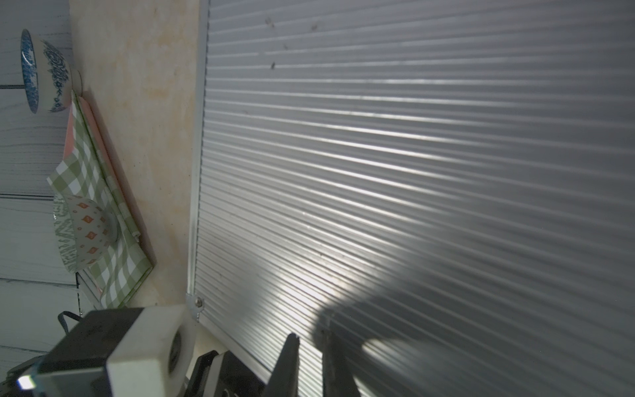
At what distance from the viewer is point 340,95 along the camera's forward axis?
7.2 cm

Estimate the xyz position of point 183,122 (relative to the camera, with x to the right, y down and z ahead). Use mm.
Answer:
(-91, -53, 154)

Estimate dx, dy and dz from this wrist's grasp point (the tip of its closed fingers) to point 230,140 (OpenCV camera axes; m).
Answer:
(-0.040, -0.079, 0.010)

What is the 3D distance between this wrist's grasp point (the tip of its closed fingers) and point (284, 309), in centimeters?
1.6

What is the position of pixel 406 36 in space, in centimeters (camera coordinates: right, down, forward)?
(2.6, -4.3, 6.1)

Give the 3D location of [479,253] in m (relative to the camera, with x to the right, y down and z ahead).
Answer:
(0.042, 0.011, 0.056)

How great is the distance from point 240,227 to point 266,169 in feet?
0.107

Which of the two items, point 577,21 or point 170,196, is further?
point 170,196

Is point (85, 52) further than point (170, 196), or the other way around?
point (85, 52)

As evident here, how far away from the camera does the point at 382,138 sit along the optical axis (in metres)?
0.067

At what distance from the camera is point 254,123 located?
9.5 centimetres

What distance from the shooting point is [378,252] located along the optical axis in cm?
7.1

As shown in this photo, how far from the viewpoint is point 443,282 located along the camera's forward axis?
0.201 feet

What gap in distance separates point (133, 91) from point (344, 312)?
242 mm

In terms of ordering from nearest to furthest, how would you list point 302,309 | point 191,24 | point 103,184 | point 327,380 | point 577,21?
point 577,21 < point 327,380 < point 302,309 < point 191,24 < point 103,184

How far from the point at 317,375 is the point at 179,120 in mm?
168

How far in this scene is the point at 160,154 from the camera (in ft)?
0.593

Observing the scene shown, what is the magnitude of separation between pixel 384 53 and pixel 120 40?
254 millimetres

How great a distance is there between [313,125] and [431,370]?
82mm

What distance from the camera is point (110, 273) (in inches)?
10.53

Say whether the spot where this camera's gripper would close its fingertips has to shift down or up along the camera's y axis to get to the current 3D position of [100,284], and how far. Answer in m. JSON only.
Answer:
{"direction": "down", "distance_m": 0.047}

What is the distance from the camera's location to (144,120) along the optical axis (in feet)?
0.623

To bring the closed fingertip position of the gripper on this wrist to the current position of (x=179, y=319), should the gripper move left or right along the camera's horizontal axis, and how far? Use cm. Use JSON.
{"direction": "left", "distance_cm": 6.7}

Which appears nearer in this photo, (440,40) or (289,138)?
(440,40)

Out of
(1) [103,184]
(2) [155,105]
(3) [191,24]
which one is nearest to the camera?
(3) [191,24]

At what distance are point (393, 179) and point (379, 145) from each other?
1.1cm

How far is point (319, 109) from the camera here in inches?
3.04
